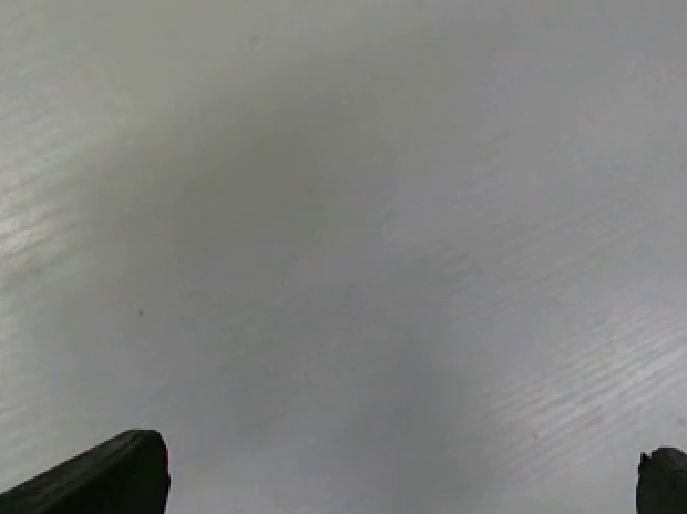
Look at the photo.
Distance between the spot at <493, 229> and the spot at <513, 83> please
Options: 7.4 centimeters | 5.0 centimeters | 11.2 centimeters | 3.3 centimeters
5.0 centimeters
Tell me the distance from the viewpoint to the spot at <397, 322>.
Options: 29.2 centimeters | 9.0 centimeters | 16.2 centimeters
29.2 centimeters
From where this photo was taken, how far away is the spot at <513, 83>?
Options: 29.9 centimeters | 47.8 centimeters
29.9 centimeters
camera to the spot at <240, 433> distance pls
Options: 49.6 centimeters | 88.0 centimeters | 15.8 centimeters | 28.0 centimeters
28.0 centimeters
